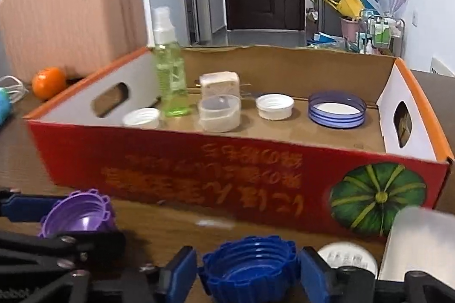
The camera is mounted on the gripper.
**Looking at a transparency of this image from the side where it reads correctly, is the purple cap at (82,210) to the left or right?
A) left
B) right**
A) left

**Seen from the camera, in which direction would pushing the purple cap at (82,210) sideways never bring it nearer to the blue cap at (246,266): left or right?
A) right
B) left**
B) left

